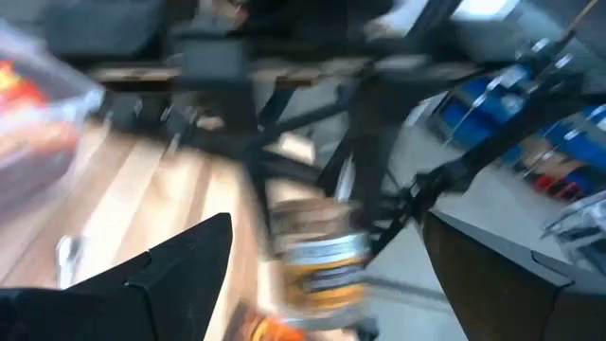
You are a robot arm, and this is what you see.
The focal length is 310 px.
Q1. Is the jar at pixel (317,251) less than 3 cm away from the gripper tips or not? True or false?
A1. true

